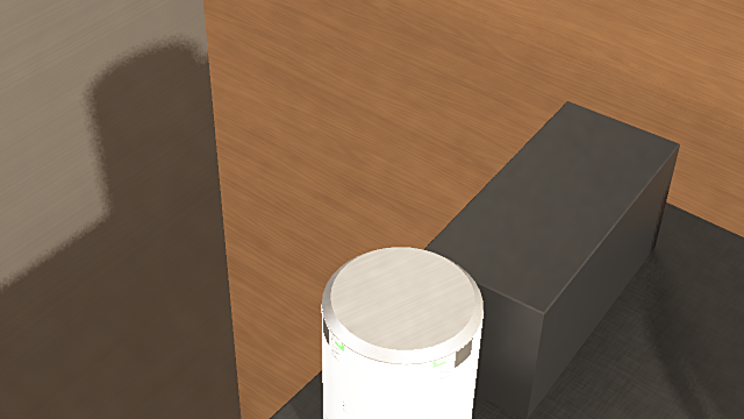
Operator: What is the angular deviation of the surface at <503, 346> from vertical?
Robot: 0°
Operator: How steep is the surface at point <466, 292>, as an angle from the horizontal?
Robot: 1°
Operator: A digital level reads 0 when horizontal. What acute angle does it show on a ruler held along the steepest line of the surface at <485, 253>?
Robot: 0°
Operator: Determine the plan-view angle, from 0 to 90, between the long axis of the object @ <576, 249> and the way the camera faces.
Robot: 34°
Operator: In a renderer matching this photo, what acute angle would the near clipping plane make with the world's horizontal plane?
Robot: 49°
